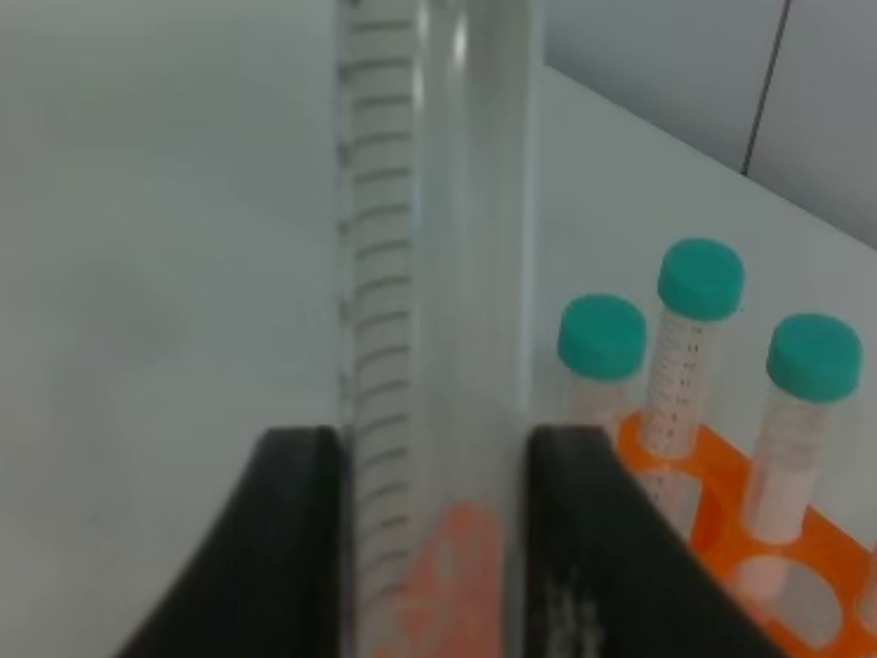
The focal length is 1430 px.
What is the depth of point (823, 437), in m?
0.34
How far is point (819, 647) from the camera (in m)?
0.36
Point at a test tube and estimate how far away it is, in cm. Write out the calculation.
Pixel: (604, 336)
Edges: (558, 349), (634, 374)
Span in pixels = √((634 − 558)² + (374 − 349)²) = 80 px
True span ≈ 2.0 cm
Distance from the camera = focal length × true span ÷ span in pixels = 1430 × 2.0 ÷ 80 = 35.8 cm
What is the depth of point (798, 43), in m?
0.55
